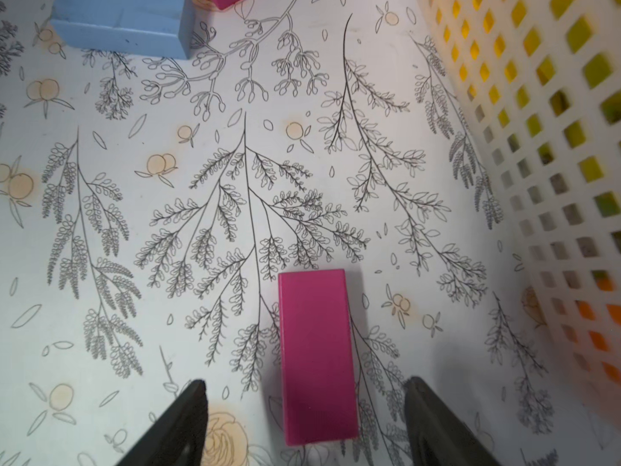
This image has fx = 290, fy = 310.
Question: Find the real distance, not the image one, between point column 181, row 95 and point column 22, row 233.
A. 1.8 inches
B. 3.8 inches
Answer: B

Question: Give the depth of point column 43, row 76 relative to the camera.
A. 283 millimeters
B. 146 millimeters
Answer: B

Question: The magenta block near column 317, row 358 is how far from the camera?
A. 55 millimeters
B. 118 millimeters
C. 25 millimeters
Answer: B

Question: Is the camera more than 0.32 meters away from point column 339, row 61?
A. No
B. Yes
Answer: A

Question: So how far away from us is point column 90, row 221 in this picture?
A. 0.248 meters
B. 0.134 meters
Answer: B

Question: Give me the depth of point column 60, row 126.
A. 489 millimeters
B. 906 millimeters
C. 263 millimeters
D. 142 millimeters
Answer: D

